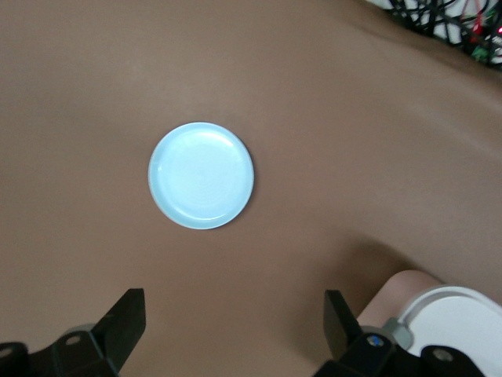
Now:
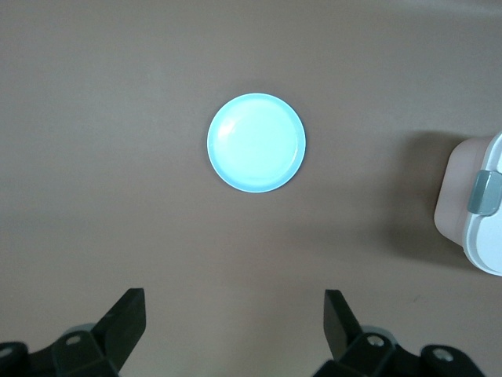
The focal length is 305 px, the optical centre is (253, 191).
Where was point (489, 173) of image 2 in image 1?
[396, 324]
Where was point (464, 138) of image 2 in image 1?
[411, 267]
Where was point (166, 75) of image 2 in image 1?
[147, 68]
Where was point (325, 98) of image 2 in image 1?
[290, 161]
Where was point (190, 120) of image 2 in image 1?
[150, 121]
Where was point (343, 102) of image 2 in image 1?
[306, 173]
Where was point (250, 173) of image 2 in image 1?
[185, 199]
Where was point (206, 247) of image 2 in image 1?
[114, 249]
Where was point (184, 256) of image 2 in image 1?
[90, 248]
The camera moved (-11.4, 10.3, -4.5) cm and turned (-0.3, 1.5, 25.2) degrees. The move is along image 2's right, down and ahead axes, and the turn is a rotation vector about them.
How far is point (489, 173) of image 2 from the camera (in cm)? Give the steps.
Same point in image 1: (396, 324)
Lens distortion: small
With the camera's turn undone = (396, 324) rotated by (0.3, -1.5, -25.2) degrees = (428, 250)
Shift in y = 250 - 173 = 77 px
Pixels from centre = 250 - 191 = 59 px
Depth = (focal length * move down - pixels from centre * move ahead) / shift = (305 * 10.3 - 59 * (-4.5)) / 77 = (3141.5 - (-265.5)) / 77 = 3407 / 77 = 44.2 cm
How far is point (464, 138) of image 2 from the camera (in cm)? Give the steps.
Same point in image 1: (411, 267)
Lens distortion: small
With the camera's turn undone = (411, 267) rotated by (0.3, -1.5, -25.2) degrees = (418, 193)
Shift in y = 193 - 138 = 55 px
Pixels from centre = 193 - 191 = 2 px
Depth = (focal length * move down - pixels from centre * move ahead) / shift = (305 * 10.3 - 2 * (-4.5)) / 55 = (3141.5 - (-9)) / 55 = 3150.5 / 55 = 57.3 cm
